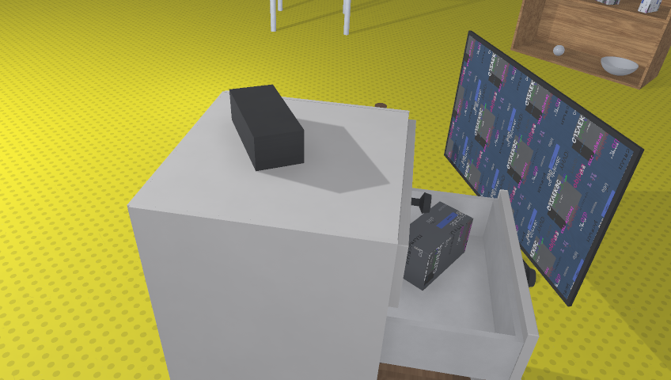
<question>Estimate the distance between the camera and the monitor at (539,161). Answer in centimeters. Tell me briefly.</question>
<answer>About 99.3 centimetres.</answer>
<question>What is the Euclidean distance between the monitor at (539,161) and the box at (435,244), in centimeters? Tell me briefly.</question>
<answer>approx 42.0 centimetres</answer>
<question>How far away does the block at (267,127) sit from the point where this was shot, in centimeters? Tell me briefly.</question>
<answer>About 58.1 centimetres.</answer>
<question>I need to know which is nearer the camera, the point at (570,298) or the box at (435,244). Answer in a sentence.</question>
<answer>The box at (435,244) is closer to the camera.</answer>
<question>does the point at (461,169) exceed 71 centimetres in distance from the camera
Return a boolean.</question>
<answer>true</answer>
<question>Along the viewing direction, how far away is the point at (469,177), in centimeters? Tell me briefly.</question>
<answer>Close to 127.3 centimetres.</answer>
